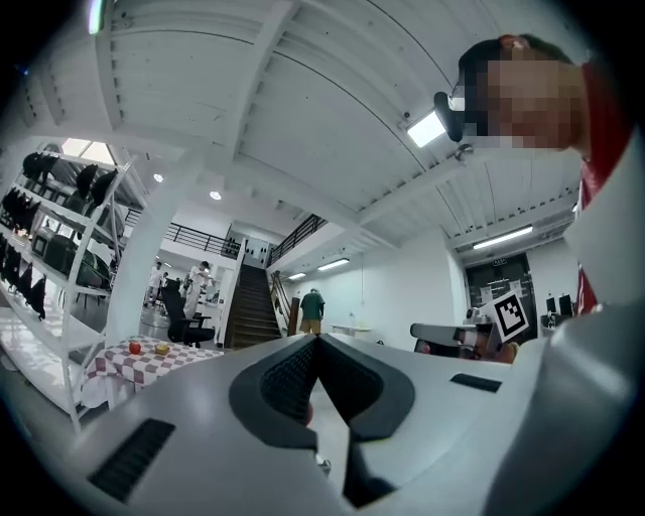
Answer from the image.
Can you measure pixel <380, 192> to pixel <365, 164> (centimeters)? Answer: 53.6 centimeters
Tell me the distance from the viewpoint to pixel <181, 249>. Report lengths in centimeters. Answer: 485.2 centimeters
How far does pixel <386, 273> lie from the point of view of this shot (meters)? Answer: 3.164 meters
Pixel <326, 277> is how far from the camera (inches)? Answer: 193.5 inches
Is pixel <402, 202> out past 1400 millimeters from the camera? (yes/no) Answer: yes
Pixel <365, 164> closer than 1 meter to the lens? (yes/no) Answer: no
